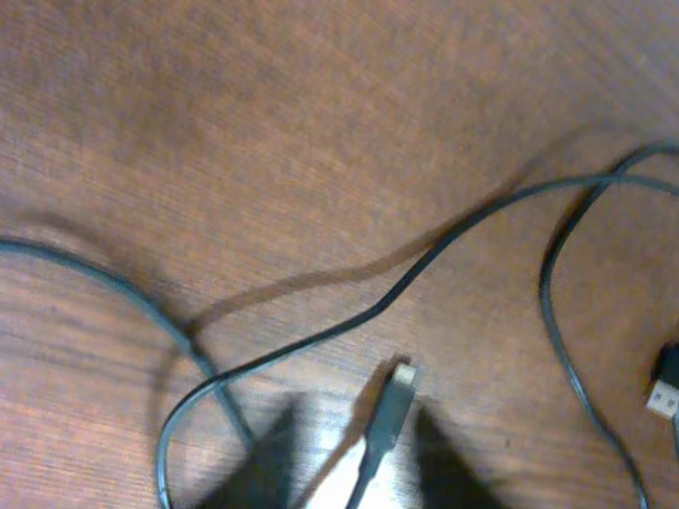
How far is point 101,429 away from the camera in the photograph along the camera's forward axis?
14.2 cm

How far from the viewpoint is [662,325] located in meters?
0.209

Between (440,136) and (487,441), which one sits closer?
(440,136)

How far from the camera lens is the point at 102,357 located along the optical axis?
138 mm

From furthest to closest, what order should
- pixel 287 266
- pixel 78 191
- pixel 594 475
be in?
pixel 594 475, pixel 287 266, pixel 78 191

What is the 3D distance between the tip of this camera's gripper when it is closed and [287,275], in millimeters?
66

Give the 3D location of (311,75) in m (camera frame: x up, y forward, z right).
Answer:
(0.055, 0.143, -0.008)

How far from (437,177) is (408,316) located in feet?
0.167

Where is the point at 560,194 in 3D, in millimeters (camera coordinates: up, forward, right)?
(24, 178, 88)

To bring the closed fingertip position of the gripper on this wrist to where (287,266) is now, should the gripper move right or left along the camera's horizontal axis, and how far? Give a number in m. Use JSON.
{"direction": "left", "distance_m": 0.021}

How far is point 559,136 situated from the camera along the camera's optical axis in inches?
6.84

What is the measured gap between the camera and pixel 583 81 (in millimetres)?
173

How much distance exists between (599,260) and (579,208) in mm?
28

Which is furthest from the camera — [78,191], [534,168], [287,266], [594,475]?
[594,475]

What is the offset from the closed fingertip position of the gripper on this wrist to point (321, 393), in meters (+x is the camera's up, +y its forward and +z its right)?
(-0.015, 0.066, -0.011)

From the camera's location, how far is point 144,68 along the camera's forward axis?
0.424 ft

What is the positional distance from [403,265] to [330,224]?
0.031 metres

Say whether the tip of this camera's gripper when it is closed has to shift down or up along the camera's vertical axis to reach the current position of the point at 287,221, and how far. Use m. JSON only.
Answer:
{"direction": "up", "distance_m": 0.044}

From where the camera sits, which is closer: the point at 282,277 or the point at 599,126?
the point at 282,277

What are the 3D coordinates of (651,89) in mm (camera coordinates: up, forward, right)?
(69, 184, 131)

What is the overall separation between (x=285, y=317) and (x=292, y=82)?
2.92 inches

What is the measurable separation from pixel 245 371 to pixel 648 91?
0.194m

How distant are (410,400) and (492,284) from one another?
0.054m

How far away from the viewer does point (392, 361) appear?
0.551 feet

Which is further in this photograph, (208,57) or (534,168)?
(534,168)

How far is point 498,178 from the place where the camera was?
0.168 m

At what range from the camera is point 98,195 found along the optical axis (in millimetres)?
131
